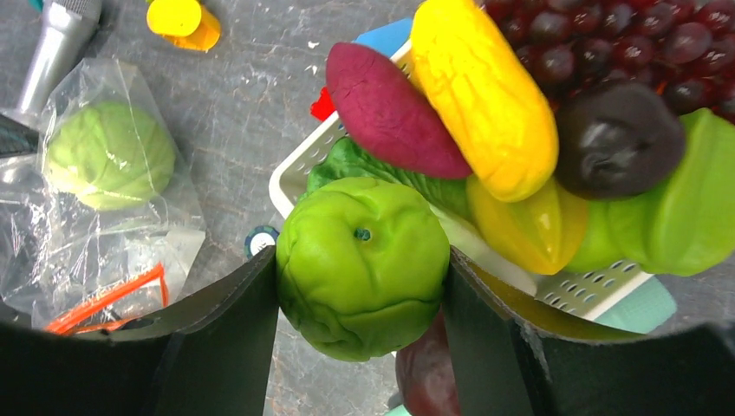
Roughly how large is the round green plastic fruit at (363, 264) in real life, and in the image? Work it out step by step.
Real span ≈ 6.2 cm
Opposite edges: (363, 178), (363, 360)
Span in pixels = 360 - 178 = 182 px
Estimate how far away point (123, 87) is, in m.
0.33
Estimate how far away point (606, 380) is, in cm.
5.1
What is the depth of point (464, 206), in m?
0.24
